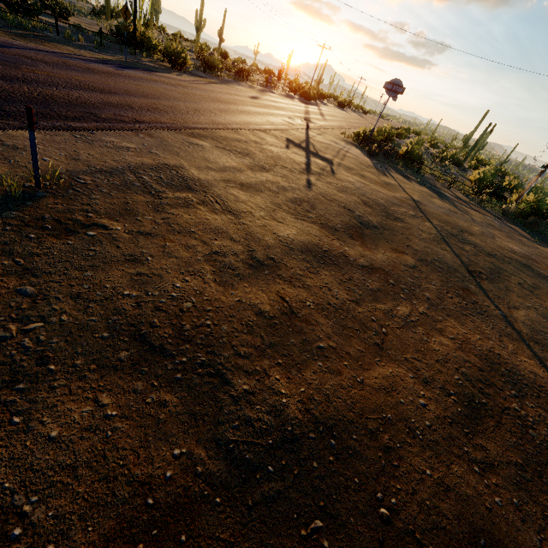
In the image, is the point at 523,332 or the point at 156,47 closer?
the point at 523,332

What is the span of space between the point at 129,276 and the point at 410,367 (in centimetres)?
421

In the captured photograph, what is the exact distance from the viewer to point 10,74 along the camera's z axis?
7.36 metres

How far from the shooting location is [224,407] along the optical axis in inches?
105

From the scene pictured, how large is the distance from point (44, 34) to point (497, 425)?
22567 millimetres

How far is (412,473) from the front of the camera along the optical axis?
291cm

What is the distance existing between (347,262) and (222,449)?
4.55m

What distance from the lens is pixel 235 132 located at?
11188 millimetres

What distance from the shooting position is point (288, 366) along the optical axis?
333 centimetres

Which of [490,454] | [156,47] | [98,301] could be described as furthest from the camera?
[156,47]

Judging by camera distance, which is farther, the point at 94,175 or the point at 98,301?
the point at 94,175

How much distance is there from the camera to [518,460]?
3.59m

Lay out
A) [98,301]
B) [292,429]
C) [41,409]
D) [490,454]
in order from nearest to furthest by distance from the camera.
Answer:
[41,409]
[292,429]
[98,301]
[490,454]

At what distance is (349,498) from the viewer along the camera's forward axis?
2.52 meters

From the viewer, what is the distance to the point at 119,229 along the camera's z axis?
4.06 meters

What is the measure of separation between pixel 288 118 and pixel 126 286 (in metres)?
19.6

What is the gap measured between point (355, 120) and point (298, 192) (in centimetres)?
4688

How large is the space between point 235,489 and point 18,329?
240 centimetres

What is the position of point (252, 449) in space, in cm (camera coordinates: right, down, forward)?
(-20, 159, 249)

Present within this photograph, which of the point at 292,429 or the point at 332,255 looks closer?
the point at 292,429

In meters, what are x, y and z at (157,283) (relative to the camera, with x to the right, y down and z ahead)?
(-1.49, 0.13, 3.50)

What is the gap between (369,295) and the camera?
5.35 metres

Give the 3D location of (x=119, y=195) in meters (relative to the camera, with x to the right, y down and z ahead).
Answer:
(-2.66, -1.35, 4.71)
